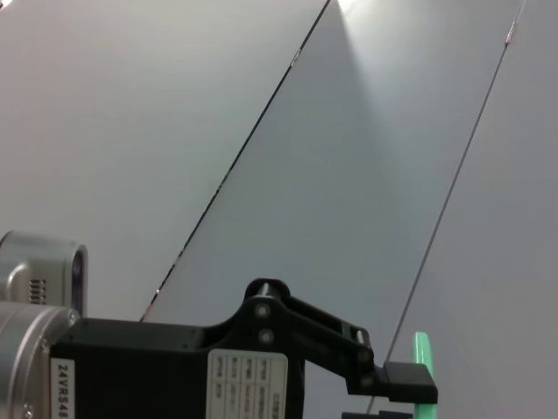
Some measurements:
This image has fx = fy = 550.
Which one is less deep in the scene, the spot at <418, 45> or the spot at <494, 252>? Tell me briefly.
The spot at <494, 252>, it seems.
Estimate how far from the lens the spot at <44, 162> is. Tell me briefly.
Approximately 74.5 cm.
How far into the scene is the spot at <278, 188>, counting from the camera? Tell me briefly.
Close to 86.2 cm.
